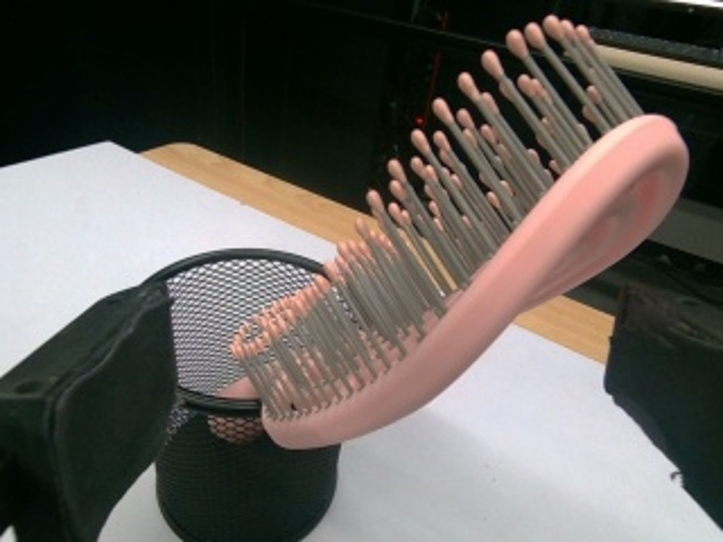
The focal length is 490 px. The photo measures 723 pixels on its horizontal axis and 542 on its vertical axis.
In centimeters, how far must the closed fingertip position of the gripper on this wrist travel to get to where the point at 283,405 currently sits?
3.6

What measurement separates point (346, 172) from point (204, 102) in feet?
1.592

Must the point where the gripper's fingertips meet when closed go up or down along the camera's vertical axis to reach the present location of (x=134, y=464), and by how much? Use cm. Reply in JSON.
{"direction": "down", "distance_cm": 2.3}

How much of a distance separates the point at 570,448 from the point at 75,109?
1235mm

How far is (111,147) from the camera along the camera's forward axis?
51.0cm

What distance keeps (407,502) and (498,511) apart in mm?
44

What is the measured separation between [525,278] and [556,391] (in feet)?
0.890

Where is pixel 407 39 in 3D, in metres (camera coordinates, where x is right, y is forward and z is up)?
(0.095, 1.011, 0.477)

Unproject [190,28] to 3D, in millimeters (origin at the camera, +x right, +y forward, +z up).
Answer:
(-442, 1254, 630)

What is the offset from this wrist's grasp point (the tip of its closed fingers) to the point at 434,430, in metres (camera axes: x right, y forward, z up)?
(0.035, 0.157, -0.081)

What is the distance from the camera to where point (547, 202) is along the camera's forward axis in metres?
0.064

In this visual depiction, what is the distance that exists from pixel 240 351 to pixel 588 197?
0.094m

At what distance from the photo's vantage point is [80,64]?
3.531 feet

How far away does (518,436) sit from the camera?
273 millimetres

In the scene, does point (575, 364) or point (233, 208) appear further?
point (233, 208)

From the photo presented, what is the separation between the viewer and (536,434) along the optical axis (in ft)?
0.908

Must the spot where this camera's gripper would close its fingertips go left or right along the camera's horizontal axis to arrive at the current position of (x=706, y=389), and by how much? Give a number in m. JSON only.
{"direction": "right", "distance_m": 0.043}

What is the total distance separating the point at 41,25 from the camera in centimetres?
98.5

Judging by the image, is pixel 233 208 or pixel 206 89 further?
pixel 206 89

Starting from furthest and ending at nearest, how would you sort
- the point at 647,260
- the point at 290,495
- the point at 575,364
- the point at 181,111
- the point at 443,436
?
the point at 647,260, the point at 181,111, the point at 575,364, the point at 443,436, the point at 290,495

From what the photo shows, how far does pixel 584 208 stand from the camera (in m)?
0.062

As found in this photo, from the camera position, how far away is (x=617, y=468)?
26.4 cm

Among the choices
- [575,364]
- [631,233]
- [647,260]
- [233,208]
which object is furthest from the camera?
[647,260]

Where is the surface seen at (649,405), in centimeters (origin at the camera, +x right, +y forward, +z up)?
(4.7, 8.1, -2.2)

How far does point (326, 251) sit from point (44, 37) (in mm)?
988

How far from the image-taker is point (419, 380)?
80 millimetres

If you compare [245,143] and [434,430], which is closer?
[434,430]
